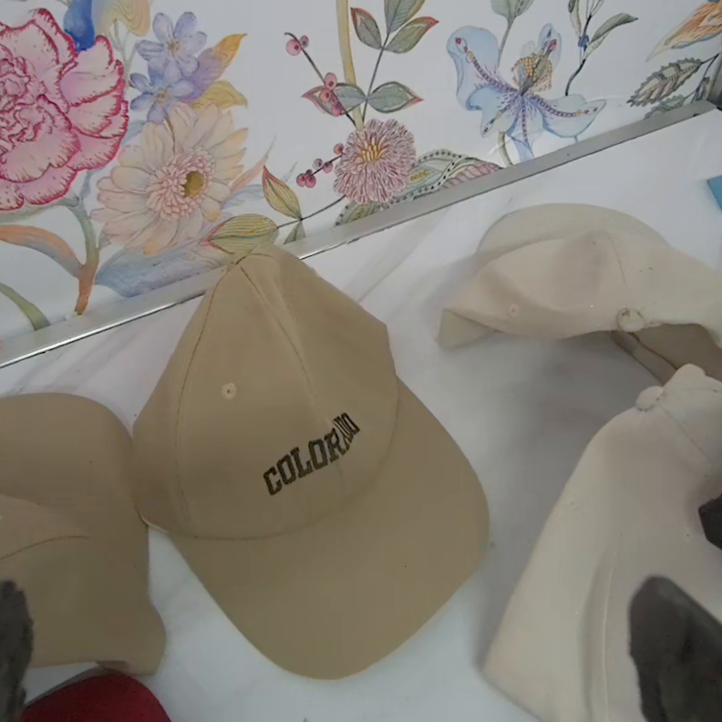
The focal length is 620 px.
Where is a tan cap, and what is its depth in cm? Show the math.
Location: (307, 485)
Edges: (186, 330), (429, 616)
Size in the image = √((429 - 186)² + (616 - 330)²) = 375 px
Physical size ≈ 19.8 cm
Distance = focal length · physical size / size in the image = 620 · 19.8 / 375 = 32.7 cm
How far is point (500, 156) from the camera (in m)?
0.667
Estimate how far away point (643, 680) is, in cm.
9.4
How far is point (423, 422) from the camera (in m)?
0.416
